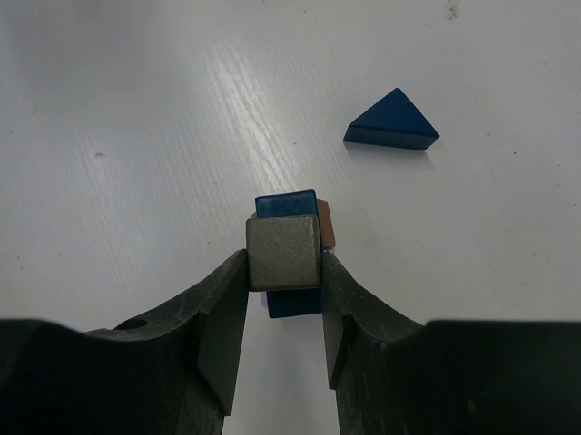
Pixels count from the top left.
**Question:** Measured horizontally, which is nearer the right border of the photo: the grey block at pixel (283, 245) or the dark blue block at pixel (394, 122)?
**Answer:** the dark blue block

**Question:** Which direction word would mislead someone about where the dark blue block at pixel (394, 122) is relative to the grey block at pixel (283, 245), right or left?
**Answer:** left

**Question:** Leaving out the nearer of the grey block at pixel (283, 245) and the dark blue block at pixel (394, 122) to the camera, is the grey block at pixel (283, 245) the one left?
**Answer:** no

